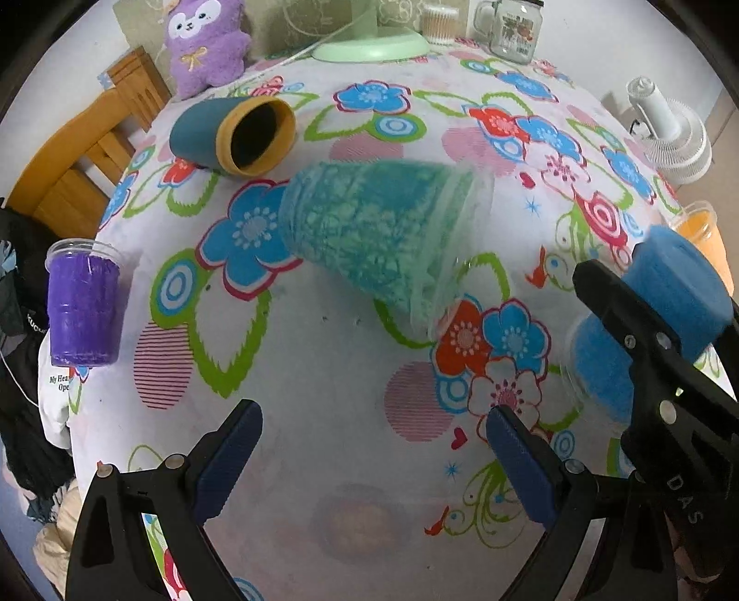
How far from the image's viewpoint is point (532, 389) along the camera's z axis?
5.01 inches

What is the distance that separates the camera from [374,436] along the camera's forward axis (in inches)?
4.94

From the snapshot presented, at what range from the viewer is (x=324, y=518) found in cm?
11.3

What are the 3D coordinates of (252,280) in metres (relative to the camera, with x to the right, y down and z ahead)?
(-0.070, -0.024, 0.154)

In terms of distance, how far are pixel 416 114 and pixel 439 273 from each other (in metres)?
0.202

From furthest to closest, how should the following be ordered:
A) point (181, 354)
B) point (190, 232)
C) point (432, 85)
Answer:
1. point (432, 85)
2. point (190, 232)
3. point (181, 354)

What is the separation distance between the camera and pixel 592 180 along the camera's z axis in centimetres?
17.2

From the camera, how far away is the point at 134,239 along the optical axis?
17.7cm

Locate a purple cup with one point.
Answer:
[83, 305]

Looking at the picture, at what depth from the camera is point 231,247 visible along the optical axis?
0.535 ft

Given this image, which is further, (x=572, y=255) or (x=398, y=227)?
(x=572, y=255)

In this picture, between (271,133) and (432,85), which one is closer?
(271,133)

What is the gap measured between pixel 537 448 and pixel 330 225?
10.9 cm

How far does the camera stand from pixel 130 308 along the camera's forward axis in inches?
6.13

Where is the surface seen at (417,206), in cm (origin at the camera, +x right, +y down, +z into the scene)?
(1.4, -3.6, 8.3)

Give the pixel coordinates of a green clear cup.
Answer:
(379, 236)

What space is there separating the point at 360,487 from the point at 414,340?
0.076 m

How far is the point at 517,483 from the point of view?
77 mm

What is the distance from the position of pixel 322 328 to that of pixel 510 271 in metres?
0.110
